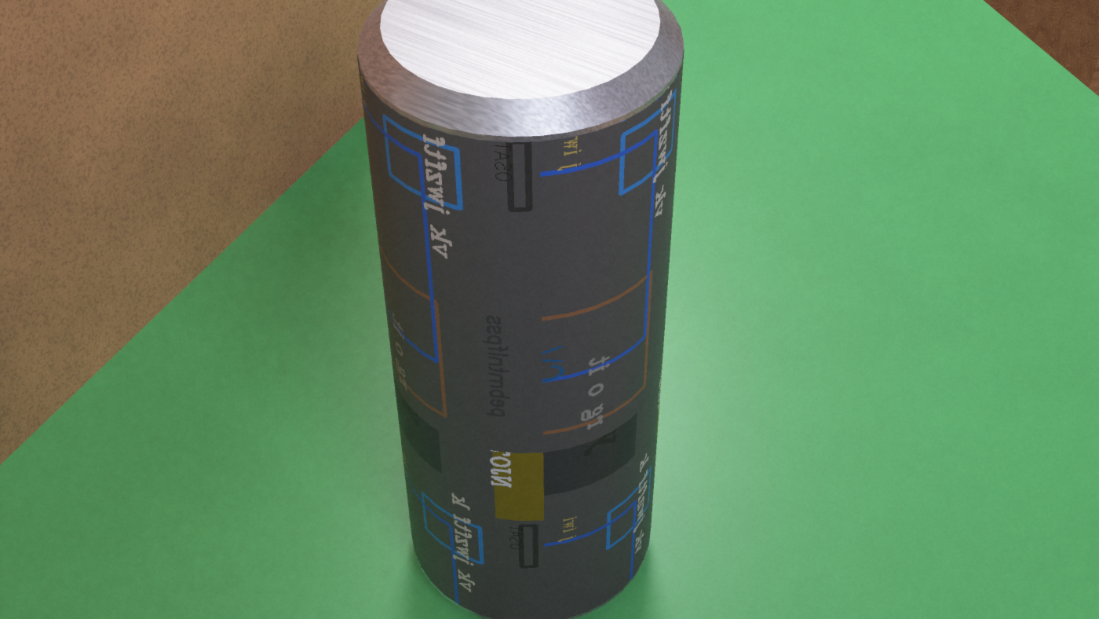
**Question:** Quick one: pixel <470, 423> or pixel <204, 250>, which is farther out from the camera?
**Answer:** The farther one is pixel <204, 250>.

**Question:** what depth is pixel <680, 215> at
**Answer:** 405 millimeters, roughly.

**Question:** What's the depth of the can at <525, 284> in this frame?
**Answer:** It's about 234 millimeters away.

**Question:** Range to pixel <381, 350>?
**Answer:** That's 366 millimeters.

**Question:** What depth would a depth sensor at the camera report for pixel <16, 11>?
**Answer:** It's 298 millimeters away.

**Question:** Estimate how far from the lens pixel <805, 70> is.
**Answer:** It's 457 millimeters away.

